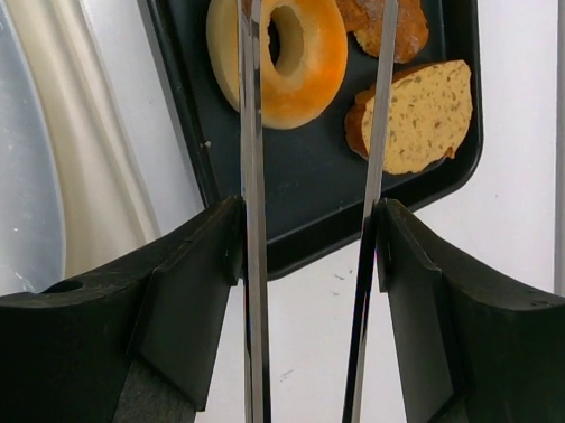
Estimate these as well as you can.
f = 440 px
Q1. Working right-to-left across the frame, which of the tan bread slice at <432, 104> and the doughnut at <299, 84> gets handled last, the doughnut at <299, 84> or the tan bread slice at <432, 104>?
A1. the doughnut

Q2. If every pixel's x is replaced by image width minus x, does the doughnut at <299, 84> then sit to the right or left of the tan bread slice at <432, 104>?
A2. right

